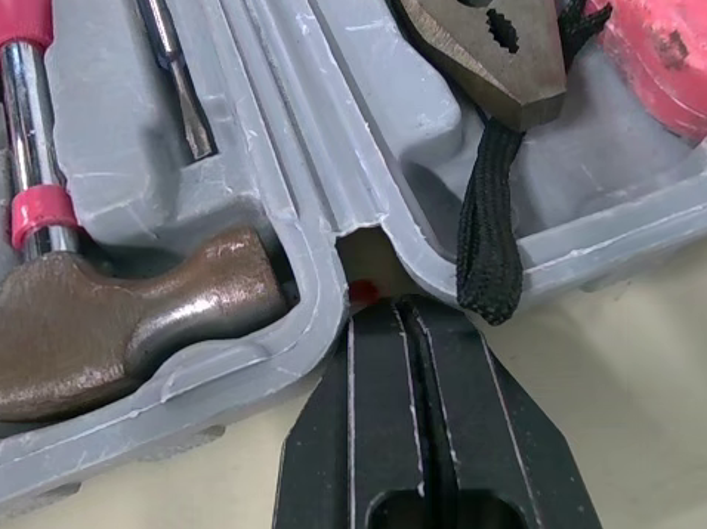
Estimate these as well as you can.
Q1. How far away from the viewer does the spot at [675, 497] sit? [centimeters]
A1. About 8.7 centimeters from the camera.

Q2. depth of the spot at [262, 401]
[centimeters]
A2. It's roughly 8.2 centimeters from the lens.

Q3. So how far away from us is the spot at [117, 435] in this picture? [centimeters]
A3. About 8.2 centimeters from the camera.

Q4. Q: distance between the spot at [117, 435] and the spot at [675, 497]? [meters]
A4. 0.083 meters or so.

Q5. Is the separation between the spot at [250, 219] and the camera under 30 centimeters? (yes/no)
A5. yes

